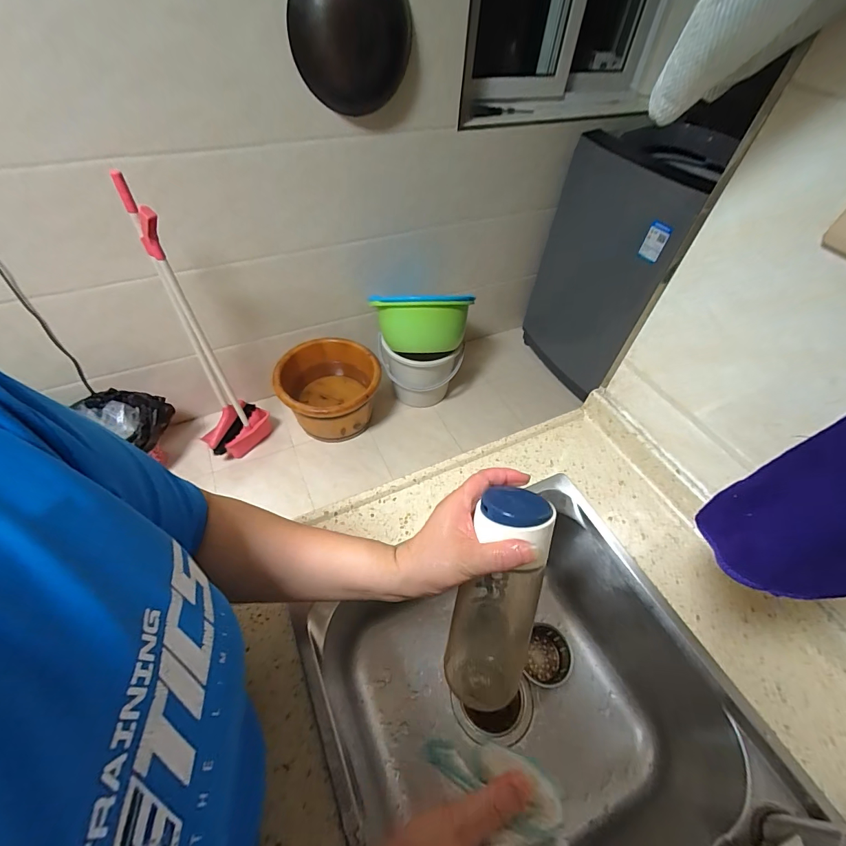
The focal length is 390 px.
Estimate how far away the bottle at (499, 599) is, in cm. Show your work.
Opposite edges: (519, 488), (474, 711)
Real span ≈ 20.2 cm
Apparent span = √((519 − 474)² + (711 − 488)²) = 227 px
Depth = focal length × real span ÷ apparent span = 390 × 20.2 ÷ 227 = 34.7 cm
